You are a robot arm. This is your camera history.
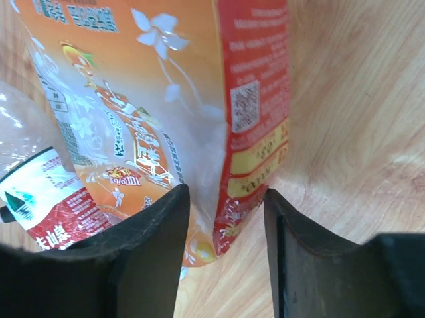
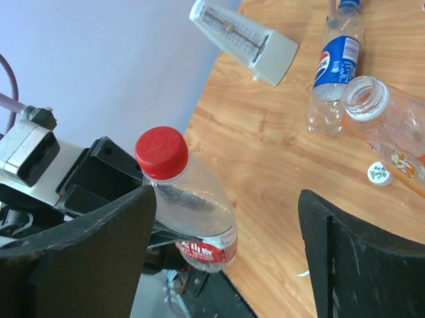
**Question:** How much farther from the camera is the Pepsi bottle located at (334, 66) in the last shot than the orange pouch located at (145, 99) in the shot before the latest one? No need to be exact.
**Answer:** 29 cm

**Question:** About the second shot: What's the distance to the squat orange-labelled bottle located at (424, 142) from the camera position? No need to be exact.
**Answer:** 20 cm

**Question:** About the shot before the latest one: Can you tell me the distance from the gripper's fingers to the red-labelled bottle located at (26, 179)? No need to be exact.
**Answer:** 15 cm

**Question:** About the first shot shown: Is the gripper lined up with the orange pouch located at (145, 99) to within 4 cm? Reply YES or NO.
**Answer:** NO

